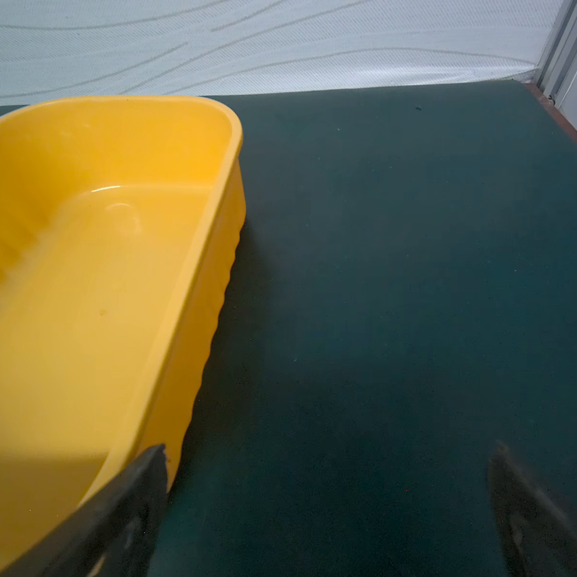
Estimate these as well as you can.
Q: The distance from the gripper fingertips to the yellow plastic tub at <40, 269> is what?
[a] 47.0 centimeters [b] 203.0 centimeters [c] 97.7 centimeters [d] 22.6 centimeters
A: [d]
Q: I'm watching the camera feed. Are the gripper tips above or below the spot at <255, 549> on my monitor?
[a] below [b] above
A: [b]
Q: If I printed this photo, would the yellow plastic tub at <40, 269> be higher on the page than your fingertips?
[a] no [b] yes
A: [b]
